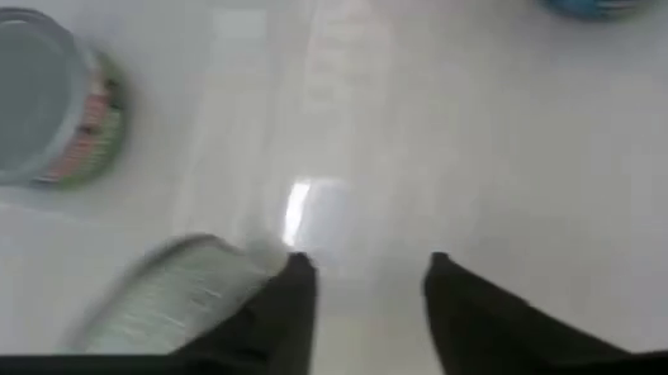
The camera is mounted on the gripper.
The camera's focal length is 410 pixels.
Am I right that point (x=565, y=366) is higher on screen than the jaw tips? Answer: no
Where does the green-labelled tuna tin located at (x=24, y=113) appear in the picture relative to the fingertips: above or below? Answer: above
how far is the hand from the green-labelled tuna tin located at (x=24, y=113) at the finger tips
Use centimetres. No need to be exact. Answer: 18
